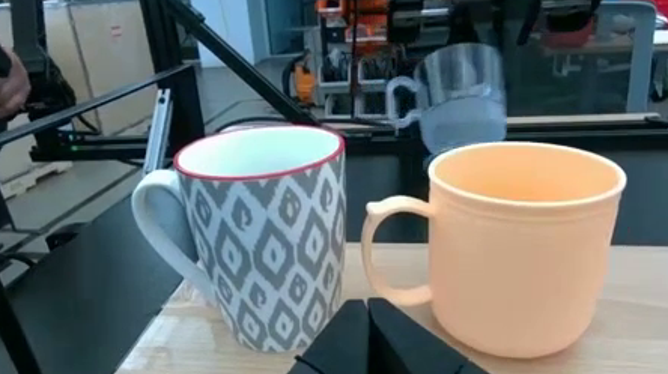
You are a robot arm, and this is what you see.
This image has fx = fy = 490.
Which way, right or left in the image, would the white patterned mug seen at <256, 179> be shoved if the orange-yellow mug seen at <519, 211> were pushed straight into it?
left
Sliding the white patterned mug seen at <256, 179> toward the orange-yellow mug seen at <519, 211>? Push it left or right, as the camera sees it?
right
